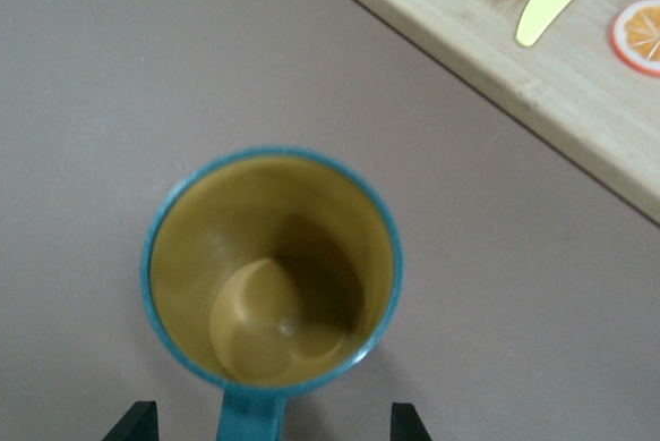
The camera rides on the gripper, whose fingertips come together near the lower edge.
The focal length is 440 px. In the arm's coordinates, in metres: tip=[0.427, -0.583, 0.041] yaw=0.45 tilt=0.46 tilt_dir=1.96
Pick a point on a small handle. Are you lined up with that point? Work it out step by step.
Small handle: pixel (250, 420)
Going straight down, the gripper lands at: (273, 431)
Error right in the image ~ -0.006 m
Error up in the image ~ 0.003 m
Image right, in the arm's axes = (cos(yaw), sin(yaw)) = (cos(0.45), sin(0.45)) = (0.900, 0.435)
Image up, in the arm's axes = (-sin(yaw), cos(yaw)) = (-0.435, 0.900)
Move = error right * image right + error up * image up = -0.006 * (0.900, 0.435) + 0.003 * (-0.435, 0.900) = (-0.007, 0.000) m
Goal = tip + move = (0.427, -0.583) + (-0.007, 0.000) = (0.420, -0.583) m
Length of the move = sqrt((-0.007)**2 + 0.000**2) = 0.007 m
Lined up (within 0.02 m)? 0.007 < 0.02, so yes
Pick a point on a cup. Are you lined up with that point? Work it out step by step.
Cup: pixel (273, 266)
Going straight down, the gripper lands at: (273, 431)
Error right in the image ~ -0.002 m
Error up in the image ~ 0.079 m
Image right, in the arm's axes = (cos(yaw), sin(yaw)) = (cos(0.45), sin(0.45)) = (0.900, 0.435)
Image up, in the arm's axes = (-sin(yaw), cos(yaw)) = (-0.435, 0.900)
Move = error right * image right + error up * image up = -0.002 * (0.900, 0.435) + 0.079 * (-0.435, 0.900) = (-0.036, 0.070) m
Goal = tip + move = (0.427, -0.583) + (-0.036, 0.070) = (0.391, -0.513) m
Length of the move = sqrt((-0.036)**2 + 0.070**2) = 0.079 m
Lined up (within 0.02 m)? 0.079 >= 0.02, so no
